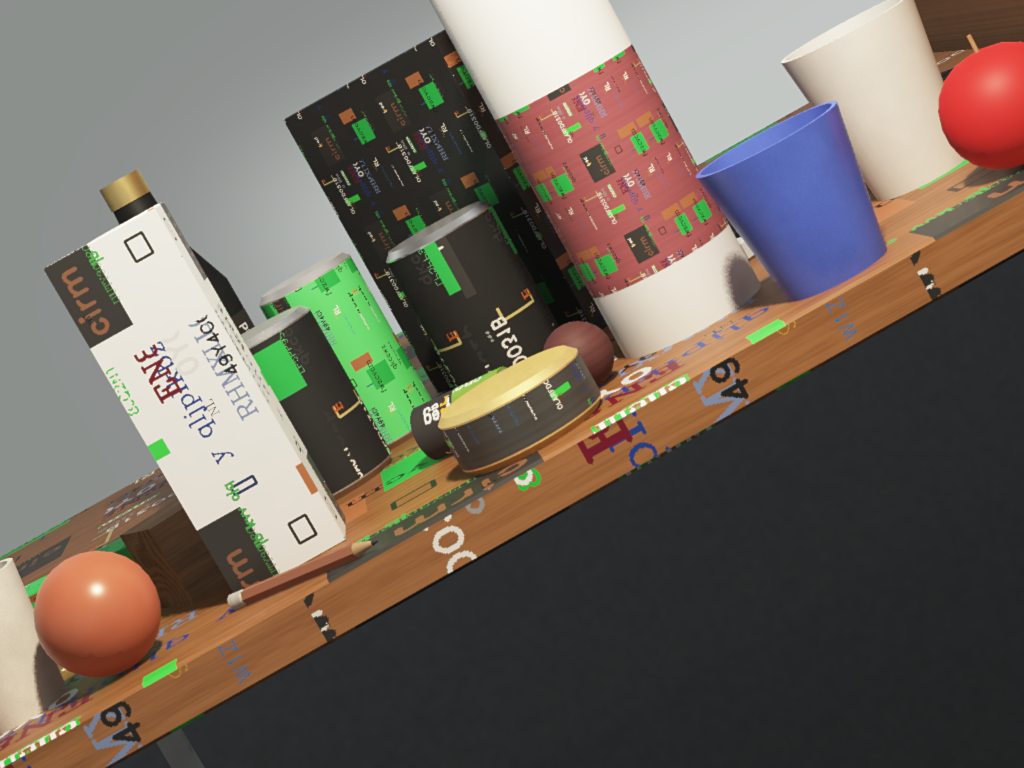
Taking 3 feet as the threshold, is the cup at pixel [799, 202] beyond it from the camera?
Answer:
Yes.
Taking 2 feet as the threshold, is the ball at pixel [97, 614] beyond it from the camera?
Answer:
Yes.
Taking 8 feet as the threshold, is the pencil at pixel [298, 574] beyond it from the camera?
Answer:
No.
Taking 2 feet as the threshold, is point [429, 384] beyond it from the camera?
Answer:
Yes.
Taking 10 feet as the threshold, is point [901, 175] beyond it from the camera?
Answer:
No.
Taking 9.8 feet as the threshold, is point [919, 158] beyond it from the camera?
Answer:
No.
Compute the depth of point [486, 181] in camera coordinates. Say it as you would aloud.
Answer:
Five feet.
